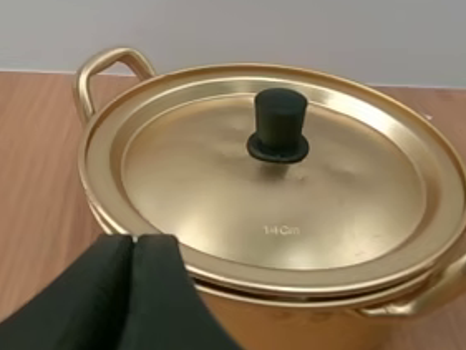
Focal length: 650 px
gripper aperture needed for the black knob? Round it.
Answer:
2 cm
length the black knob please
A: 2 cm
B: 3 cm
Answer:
B
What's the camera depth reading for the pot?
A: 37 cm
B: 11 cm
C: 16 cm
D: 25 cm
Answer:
D
